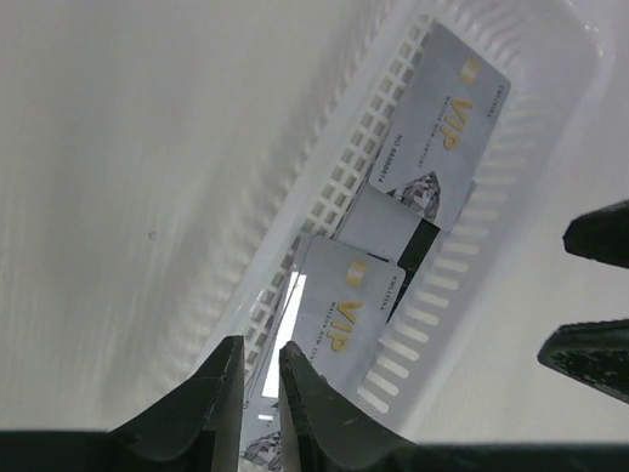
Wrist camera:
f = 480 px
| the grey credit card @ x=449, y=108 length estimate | 8.4 centimetres |
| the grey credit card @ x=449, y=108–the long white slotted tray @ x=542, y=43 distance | 6.9 centimetres |
